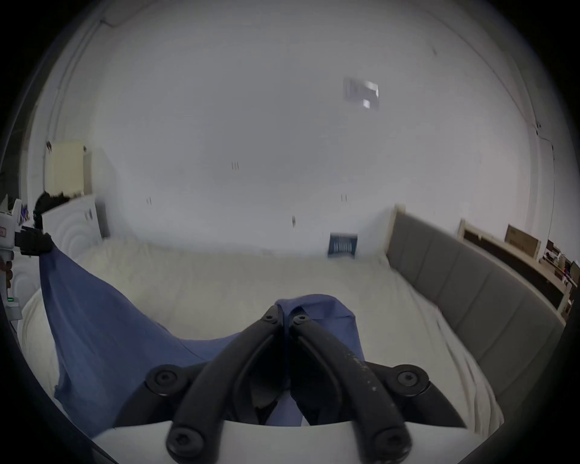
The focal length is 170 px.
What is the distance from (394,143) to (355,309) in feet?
3.097

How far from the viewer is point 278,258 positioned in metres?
0.916

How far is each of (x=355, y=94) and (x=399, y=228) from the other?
0.805 meters

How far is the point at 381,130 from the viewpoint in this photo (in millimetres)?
799

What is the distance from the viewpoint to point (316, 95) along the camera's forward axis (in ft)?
2.410

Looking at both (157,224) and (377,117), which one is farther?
(157,224)

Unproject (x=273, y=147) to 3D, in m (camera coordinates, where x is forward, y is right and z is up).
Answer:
(0.832, -0.088, 0.449)

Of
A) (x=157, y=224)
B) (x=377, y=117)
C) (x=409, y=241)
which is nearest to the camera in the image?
(x=409, y=241)

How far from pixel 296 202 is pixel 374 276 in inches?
22.28

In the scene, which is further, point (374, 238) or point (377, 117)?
point (374, 238)

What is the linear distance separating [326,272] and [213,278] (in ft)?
1.721

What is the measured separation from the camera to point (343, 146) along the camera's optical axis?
836 mm

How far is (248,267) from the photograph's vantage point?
2.615ft

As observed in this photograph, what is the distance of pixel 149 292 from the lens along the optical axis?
1.634 feet

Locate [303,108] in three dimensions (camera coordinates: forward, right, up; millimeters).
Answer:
(762, 71, 664)

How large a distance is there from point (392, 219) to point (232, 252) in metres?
0.986

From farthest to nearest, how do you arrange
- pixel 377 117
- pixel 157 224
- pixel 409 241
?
pixel 157 224
pixel 377 117
pixel 409 241

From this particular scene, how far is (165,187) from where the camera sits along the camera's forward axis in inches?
34.25

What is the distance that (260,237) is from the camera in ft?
3.245

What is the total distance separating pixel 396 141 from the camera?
816mm

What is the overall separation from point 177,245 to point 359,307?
3.644 ft

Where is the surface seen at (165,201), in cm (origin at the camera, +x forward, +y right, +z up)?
(89.6, -79.2, 20.0)
